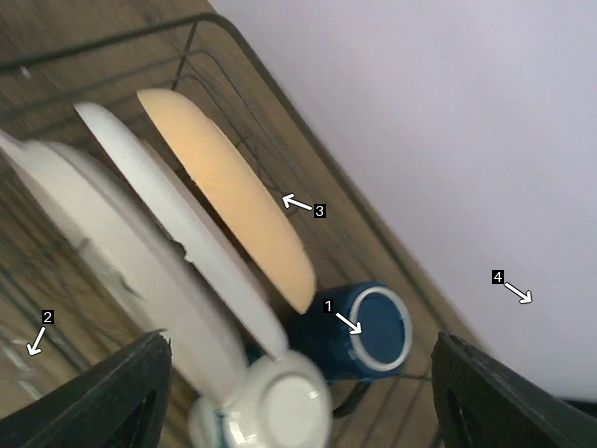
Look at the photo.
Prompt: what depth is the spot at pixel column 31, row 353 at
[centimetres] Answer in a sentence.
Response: The depth at the spot at pixel column 31, row 353 is 26.0 cm.

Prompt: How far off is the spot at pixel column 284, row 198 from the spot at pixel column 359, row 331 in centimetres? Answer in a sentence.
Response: Measured point to point, the spot at pixel column 359, row 331 and the spot at pixel column 284, row 198 are 18.9 cm apart.

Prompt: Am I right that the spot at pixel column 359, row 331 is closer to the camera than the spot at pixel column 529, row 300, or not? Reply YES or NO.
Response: YES

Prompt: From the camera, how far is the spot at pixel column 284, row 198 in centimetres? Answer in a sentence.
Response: The spot at pixel column 284, row 198 lies at roughly 43.0 cm from the camera.

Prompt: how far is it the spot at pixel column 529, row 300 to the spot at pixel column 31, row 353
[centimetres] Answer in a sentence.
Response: distance from the spot at pixel column 529, row 300 to the spot at pixel column 31, row 353 is roughly 54.3 cm

